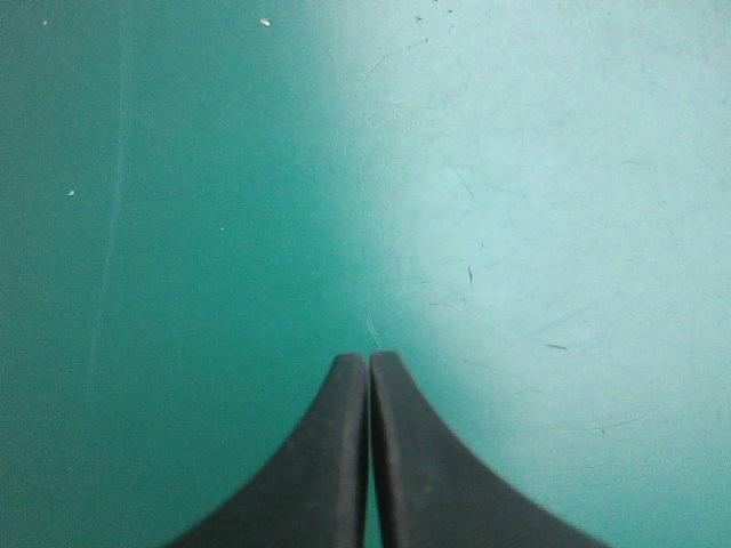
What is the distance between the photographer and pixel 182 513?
27.3 centimetres

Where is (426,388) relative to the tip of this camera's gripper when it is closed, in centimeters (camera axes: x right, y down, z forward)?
(3.0, 3.7, 15.1)

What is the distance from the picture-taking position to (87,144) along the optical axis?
30.7cm

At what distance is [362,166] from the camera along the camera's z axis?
0.290m

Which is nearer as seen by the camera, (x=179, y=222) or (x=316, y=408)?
(x=316, y=408)

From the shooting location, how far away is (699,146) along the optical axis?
27.7 centimetres

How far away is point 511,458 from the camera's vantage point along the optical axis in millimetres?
263

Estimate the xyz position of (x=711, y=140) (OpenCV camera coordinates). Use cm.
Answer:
(16.9, -5.1, 27.6)

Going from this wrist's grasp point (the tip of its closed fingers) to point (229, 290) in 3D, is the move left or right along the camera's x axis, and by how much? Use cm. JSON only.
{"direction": "left", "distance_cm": 6.9}

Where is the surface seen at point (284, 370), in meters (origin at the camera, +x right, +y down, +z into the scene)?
(-0.037, 0.061, 0.278)

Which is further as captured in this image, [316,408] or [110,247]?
[110,247]

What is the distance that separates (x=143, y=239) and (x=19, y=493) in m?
0.138

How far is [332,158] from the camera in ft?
0.960

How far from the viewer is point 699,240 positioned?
0.270 meters

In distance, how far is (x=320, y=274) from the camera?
0.284 metres

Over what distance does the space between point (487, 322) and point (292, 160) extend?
0.420 ft

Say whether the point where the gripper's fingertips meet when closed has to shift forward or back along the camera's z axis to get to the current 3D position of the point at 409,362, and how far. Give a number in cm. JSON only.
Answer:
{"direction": "forward", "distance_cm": 15.3}

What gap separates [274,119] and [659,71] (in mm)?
196

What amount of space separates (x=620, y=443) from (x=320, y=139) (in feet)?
0.671

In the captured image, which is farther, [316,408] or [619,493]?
[619,493]

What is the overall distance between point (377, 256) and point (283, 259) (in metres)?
0.048

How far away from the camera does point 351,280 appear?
0.282 meters

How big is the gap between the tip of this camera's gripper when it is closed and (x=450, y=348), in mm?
159

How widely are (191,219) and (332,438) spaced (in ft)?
0.759

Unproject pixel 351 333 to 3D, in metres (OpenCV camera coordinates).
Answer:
(-0.005, 0.043, 0.278)
